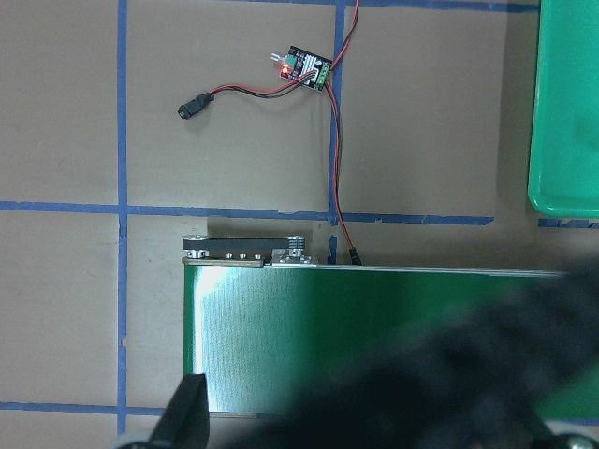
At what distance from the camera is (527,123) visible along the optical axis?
49.2cm

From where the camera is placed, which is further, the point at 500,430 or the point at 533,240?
the point at 533,240

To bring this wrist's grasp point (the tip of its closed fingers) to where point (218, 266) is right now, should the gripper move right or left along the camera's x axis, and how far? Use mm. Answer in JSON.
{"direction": "left", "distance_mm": 95}

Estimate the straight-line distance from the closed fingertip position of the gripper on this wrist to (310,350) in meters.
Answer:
0.284

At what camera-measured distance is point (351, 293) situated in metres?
0.432

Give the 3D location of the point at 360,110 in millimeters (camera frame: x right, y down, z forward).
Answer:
(66, -130, 489)

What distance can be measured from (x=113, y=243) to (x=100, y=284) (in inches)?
2.00

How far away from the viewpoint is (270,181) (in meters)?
0.494

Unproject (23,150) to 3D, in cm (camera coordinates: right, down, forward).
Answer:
(-31.5, -8.6, 49.1)

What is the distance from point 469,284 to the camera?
0.433 m

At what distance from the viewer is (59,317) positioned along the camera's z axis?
506 mm

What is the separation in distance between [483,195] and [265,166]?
0.252 m

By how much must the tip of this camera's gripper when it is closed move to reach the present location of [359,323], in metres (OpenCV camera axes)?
(0.045, 0.040, 0.274)

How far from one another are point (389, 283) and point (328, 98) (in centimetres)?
21.6

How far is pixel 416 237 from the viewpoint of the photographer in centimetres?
50.1

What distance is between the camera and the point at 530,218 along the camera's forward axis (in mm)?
500

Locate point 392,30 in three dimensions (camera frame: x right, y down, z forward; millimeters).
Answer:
(101, -218, 482)

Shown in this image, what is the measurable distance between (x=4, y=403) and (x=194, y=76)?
446mm

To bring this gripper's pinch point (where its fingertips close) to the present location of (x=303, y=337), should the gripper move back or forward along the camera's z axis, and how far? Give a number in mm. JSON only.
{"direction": "forward", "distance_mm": 275}

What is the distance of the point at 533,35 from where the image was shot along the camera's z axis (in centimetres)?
48.4

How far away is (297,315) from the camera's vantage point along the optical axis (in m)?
0.434

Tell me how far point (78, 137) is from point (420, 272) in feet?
1.322

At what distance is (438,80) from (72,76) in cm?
41.0
